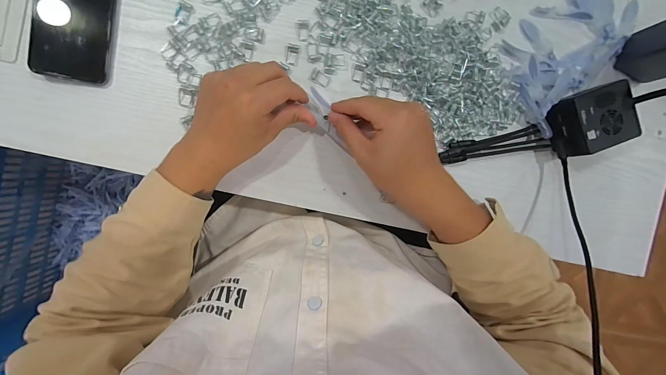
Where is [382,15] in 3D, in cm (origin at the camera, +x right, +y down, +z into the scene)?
(6.1, -21.0, 36.1)

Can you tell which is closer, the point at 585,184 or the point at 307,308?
the point at 307,308

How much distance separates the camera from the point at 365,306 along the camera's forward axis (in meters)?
0.334

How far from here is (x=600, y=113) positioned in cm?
35.1

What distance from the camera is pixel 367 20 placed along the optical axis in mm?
358

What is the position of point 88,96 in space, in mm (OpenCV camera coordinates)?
(-282, -105, 341)

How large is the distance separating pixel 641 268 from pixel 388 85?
1.479 ft

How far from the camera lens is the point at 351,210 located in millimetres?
385

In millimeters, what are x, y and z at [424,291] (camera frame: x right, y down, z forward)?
(112, 127, 360)

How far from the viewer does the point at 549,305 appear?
328 millimetres

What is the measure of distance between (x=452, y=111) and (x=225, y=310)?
35.2 centimetres

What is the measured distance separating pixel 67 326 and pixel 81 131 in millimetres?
216

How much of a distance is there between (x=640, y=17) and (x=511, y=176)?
0.884 ft

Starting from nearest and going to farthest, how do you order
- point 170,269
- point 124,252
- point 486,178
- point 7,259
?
point 124,252
point 170,269
point 486,178
point 7,259

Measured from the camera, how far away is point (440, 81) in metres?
0.371

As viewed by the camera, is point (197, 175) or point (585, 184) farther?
point (585, 184)

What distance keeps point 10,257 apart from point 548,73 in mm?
1199

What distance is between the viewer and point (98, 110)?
13.66 inches

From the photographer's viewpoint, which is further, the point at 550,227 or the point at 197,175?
the point at 550,227

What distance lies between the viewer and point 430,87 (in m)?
0.366

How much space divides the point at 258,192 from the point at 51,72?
26.2 centimetres

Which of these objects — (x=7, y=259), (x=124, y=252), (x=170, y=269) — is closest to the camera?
(x=124, y=252)

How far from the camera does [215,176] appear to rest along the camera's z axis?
32.0 cm
